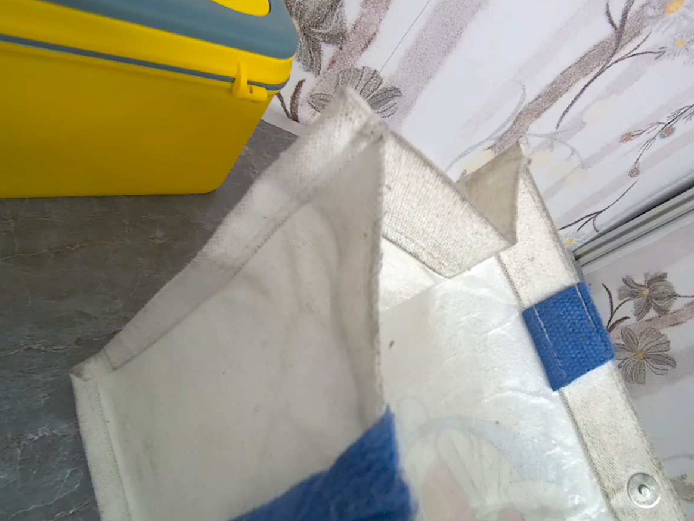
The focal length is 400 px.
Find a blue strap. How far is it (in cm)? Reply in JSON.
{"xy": [565, 326], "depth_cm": 20.1}
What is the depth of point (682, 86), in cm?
53.4
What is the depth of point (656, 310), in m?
0.737
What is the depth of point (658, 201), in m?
0.736
